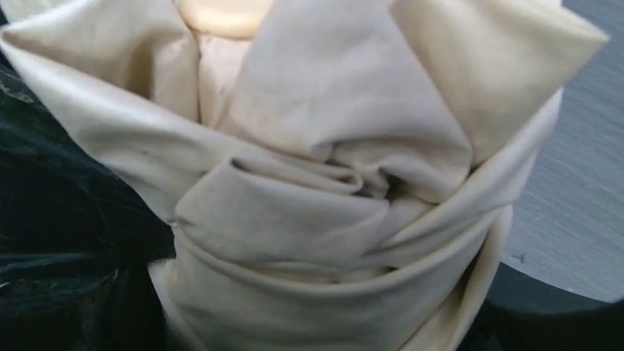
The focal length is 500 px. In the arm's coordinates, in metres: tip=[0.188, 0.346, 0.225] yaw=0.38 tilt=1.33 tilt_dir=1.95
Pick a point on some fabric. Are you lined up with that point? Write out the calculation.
Fabric: pixel (306, 85)
Where the gripper would land if it went straight down: (290, 202)
Error right in the picture ≈ 0.005 m
Error up in the picture ≈ -0.016 m, after correcting for the viewing angle (in raw pixels, the point is above the landing spot)
Picture right, in the arm's axes = (cos(yaw), sin(yaw)) = (cos(0.38), sin(0.38)) = (0.929, 0.371)
Picture up, in the arm's axes = (-sin(yaw), cos(yaw)) = (-0.371, 0.929)
Move = error right * picture right + error up * picture up = 0.005 * (0.929, 0.371) + (-0.016) * (-0.371, 0.929) = (0.011, -0.013) m
New position = tip + move = (0.188, 0.346) + (0.011, -0.013) = (0.199, 0.333) m
Distance to move = sqrt(0.011^2 + (-0.013)^2) = 0.017 m
Lined up (within 0.02 m)? 0.017 < 0.02, so yes
